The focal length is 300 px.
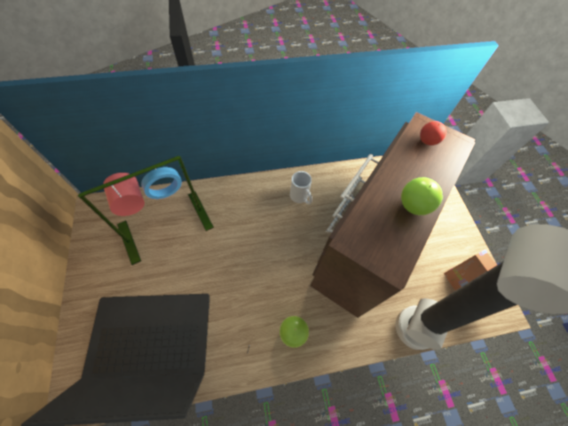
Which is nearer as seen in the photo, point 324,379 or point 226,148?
point 226,148

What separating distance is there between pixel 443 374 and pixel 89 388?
5.383 ft

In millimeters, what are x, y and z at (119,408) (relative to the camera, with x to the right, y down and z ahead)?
(-348, 414, 643)

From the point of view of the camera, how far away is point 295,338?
80.5 centimetres

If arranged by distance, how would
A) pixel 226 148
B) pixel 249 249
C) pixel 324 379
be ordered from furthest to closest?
pixel 324 379, pixel 226 148, pixel 249 249

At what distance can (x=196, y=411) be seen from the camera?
148.5cm

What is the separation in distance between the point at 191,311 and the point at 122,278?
0.247 m

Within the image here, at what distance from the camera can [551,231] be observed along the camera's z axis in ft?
1.448

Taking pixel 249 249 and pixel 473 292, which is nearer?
pixel 473 292

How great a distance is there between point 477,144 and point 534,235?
1763 millimetres

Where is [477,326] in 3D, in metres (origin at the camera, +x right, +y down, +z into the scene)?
(0.579, 0.339, 0.911)

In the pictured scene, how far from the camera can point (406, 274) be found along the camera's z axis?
0.628 metres

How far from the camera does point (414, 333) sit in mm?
797

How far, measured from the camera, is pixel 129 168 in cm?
105.7

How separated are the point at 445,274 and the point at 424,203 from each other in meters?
0.462

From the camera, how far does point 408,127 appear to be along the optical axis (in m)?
0.824

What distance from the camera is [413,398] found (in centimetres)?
155.5

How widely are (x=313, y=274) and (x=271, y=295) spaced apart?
145 mm

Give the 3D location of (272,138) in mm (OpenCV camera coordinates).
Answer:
(-42, -260, 1066)

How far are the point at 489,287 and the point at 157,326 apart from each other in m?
0.808

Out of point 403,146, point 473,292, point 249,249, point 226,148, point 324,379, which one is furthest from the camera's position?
point 324,379

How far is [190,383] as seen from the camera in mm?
746

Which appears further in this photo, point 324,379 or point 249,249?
point 324,379
